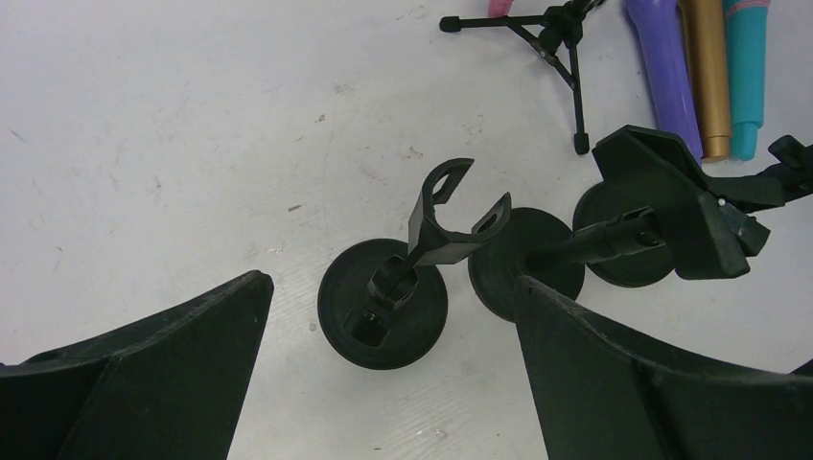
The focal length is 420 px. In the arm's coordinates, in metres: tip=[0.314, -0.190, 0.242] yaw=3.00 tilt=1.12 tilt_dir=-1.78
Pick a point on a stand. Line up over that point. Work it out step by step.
Stand: pixel (382, 289)
Going straight down, the gripper lands at: (381, 294)
Offset right in the picture ≈ 0.000 m
Offset up in the picture ≈ 0.002 m
Picture right, in the arm's axes = (cos(yaw), sin(yaw)) = (cos(3.00), sin(3.00)) = (-0.990, 0.141)
Picture up, in the arm's axes = (-sin(yaw), cos(yaw)) = (-0.141, -0.990)
Move = offset right * picture right + offset up * picture up = 0.000 * (-0.990, 0.141) + 0.002 * (-0.141, -0.990) = (0.000, -0.002) m
New position = tip + move = (0.314, -0.190) + (0.000, -0.002) = (0.314, -0.192) m
Distance to move = sqrt(0.000^2 + (-0.002)^2) = 0.002 m
Already lined up (within 0.02 m)? 0.002 < 0.02, so yes
